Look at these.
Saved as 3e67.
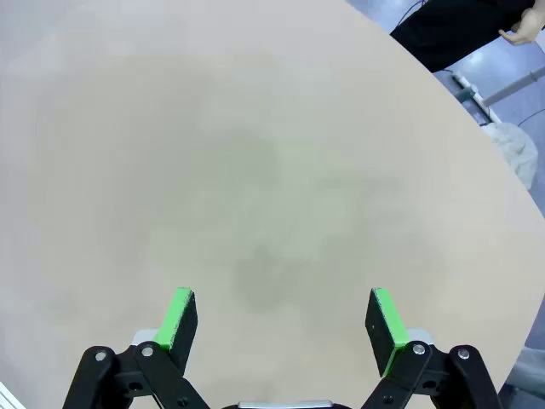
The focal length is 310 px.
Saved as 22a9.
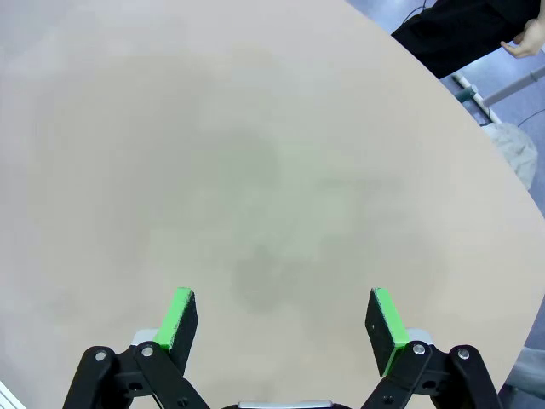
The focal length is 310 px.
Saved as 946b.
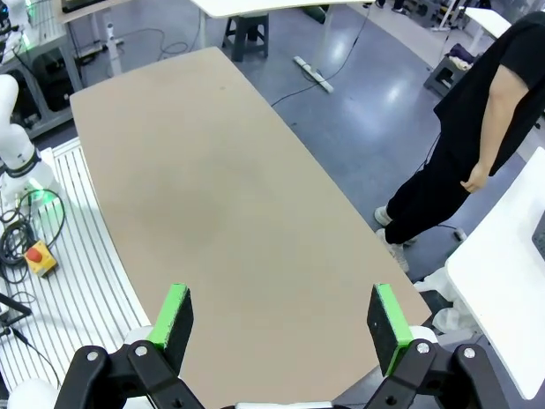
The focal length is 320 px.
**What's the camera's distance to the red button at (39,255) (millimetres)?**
713 mm

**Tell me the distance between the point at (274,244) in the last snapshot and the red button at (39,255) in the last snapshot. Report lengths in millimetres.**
652 mm

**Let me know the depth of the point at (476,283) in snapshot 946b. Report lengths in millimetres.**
807 mm

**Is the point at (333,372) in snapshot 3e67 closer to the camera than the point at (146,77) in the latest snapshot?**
Yes

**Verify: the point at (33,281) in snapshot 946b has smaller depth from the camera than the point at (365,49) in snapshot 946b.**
Yes

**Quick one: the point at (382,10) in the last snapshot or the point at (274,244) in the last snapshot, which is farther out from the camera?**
The point at (382,10) in the last snapshot

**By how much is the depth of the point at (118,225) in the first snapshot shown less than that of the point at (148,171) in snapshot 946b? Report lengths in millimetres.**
582 mm

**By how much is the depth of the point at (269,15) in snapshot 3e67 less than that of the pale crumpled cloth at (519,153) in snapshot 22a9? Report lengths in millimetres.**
537 mm

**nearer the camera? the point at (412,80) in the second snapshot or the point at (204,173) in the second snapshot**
The point at (204,173) in the second snapshot

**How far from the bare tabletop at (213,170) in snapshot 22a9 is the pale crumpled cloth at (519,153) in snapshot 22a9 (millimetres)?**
1091 mm

